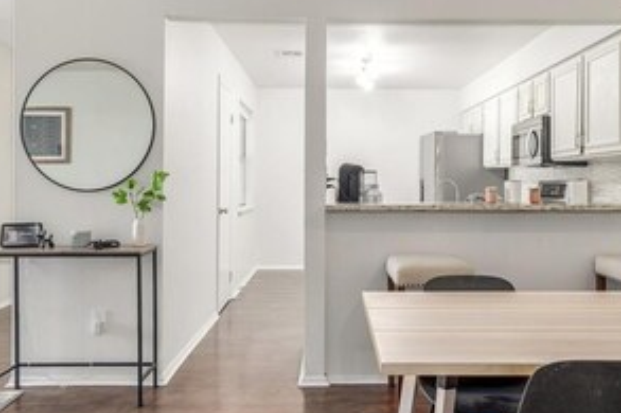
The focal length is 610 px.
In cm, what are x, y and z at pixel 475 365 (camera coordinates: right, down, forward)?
(40, 38, 149)

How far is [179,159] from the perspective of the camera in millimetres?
4085

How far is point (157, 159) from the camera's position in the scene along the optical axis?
11.9 ft

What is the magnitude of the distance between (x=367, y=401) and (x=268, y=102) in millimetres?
5367

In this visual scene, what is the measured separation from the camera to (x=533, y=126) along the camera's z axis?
4.84 meters

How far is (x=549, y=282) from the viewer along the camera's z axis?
11.9 feet

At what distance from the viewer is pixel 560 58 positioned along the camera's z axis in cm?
465

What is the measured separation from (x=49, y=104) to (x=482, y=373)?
9.88 feet

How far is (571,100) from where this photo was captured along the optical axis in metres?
4.32

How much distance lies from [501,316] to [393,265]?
144 centimetres

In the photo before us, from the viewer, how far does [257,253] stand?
818 cm

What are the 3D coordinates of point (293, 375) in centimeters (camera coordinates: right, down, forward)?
(-10, 105, 387)

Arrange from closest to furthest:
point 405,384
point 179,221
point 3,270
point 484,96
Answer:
point 405,384 → point 179,221 → point 3,270 → point 484,96

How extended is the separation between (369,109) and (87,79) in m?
5.21

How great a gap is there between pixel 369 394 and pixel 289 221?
484 centimetres

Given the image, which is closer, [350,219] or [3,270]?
[350,219]

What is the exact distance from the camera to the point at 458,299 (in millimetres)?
2293

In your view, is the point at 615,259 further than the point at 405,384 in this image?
Yes

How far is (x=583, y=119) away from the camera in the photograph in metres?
4.10

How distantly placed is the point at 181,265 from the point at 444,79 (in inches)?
180

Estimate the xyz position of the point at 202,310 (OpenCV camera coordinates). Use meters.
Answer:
(-0.84, 0.81, 4.91)

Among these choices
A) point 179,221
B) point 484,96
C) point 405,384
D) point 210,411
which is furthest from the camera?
point 484,96

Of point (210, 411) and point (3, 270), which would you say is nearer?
point (210, 411)
